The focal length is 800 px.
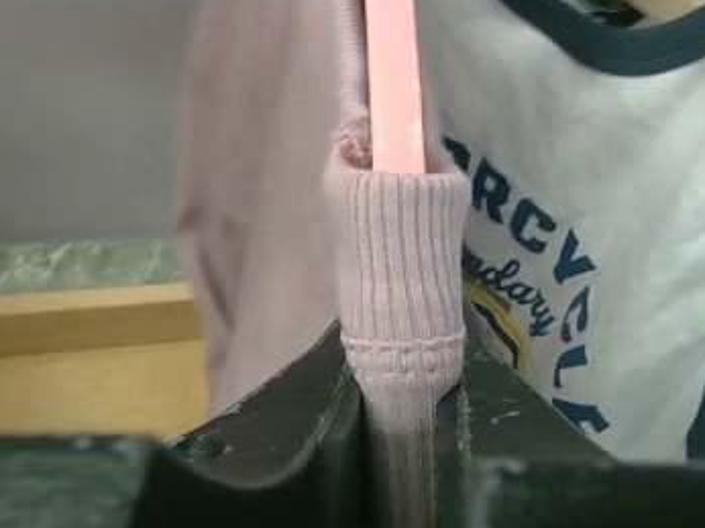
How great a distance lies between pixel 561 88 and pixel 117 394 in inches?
15.15

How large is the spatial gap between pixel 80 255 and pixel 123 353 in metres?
0.101

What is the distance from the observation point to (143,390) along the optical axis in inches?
22.01

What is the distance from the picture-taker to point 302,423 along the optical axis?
86mm

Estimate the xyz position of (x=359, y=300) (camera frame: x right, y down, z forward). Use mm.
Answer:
(1, 4, 96)

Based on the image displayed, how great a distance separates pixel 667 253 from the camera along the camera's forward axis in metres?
0.259

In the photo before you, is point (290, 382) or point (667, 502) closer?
point (667, 502)

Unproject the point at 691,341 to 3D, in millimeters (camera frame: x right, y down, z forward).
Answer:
(116, 27, 263)

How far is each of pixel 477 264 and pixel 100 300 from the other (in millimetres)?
289

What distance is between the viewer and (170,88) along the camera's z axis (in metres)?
0.550

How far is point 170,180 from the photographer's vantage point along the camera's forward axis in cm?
60.9

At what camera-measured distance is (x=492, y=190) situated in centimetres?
33.6

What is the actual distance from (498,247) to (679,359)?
0.101 metres

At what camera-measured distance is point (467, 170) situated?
34.2 cm

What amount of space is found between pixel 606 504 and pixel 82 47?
54.1 cm

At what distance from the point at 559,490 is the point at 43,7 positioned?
0.531 m

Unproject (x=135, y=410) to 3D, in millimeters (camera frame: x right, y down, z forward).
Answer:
(-140, 95, 550)

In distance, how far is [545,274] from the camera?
331 mm

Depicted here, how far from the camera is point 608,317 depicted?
0.286 meters

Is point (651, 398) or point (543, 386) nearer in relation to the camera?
point (651, 398)

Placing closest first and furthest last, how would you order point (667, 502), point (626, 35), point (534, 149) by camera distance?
1. point (667, 502)
2. point (626, 35)
3. point (534, 149)

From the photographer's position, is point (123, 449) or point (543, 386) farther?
point (543, 386)

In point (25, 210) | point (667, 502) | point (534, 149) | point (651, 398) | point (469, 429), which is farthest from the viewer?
point (25, 210)
